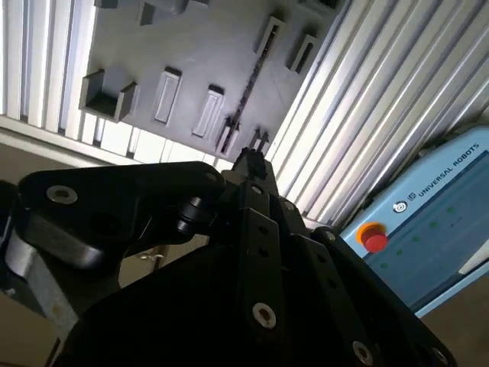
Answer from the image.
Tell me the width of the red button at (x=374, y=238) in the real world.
about 2.7 centimeters
